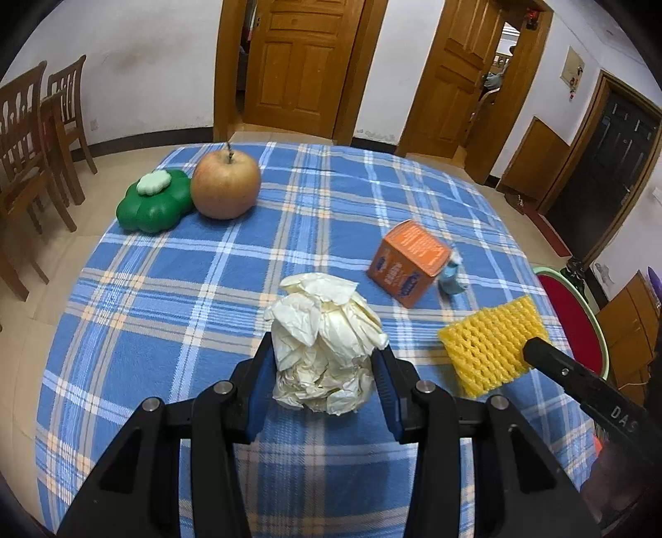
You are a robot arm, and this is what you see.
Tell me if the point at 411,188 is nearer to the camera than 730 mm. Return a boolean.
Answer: True
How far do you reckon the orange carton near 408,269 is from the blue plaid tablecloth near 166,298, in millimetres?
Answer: Approx. 183 mm.
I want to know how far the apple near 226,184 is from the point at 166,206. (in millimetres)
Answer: Approx. 67 mm.
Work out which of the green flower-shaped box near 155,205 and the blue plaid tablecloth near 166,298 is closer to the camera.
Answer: The blue plaid tablecloth.
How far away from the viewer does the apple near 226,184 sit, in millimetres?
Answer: Approx. 194 mm.
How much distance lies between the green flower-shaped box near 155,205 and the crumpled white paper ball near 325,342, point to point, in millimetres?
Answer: Approx. 209 mm.
